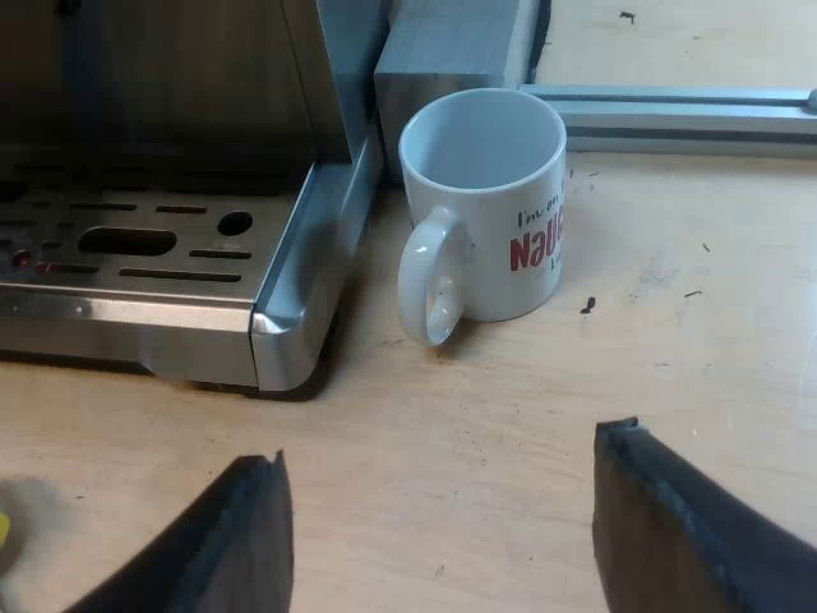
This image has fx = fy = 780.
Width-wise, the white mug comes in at 7.7 centimeters.
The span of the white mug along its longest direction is 12.1 centimeters.
